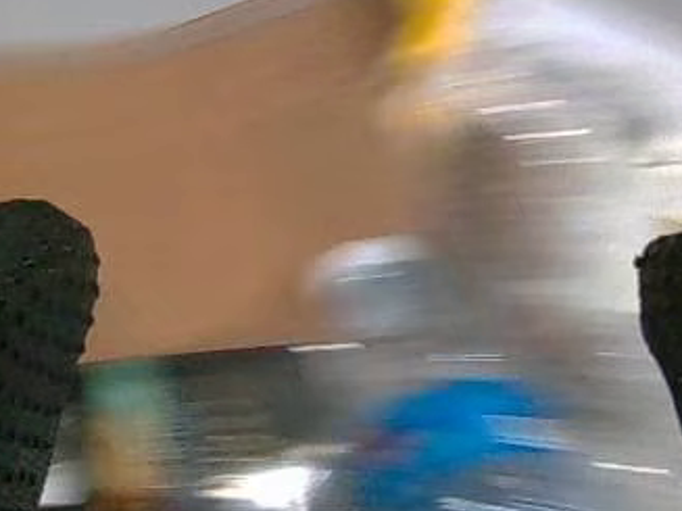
Answer this for the image: point (61, 363) closer to the camera than point (222, 491)?
yes

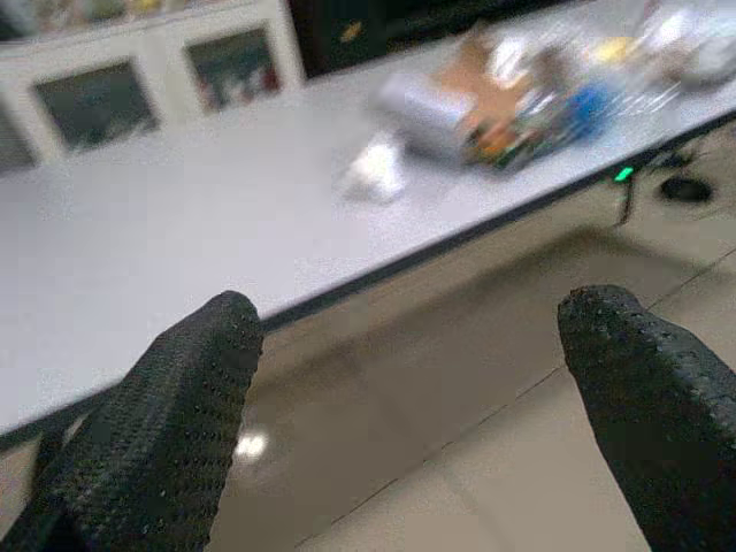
Answer this for the image: point (169, 56) closer to the camera than point (714, 48)?
no

